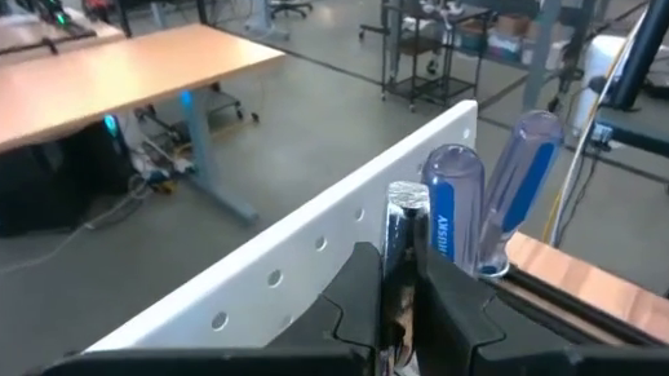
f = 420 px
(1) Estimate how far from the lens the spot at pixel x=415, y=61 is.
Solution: 3.36 m from the camera.
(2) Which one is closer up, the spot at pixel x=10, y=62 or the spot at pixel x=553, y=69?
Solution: The spot at pixel x=10, y=62, by the look of it.
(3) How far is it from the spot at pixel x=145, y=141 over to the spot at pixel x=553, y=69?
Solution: I get 2.71 m.
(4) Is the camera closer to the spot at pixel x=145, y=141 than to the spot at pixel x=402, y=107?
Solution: Yep
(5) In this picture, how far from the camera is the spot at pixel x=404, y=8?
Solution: The camera is 2.99 m from the spot at pixel x=404, y=8.
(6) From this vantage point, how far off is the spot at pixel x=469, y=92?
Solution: Close to 3.27 m.
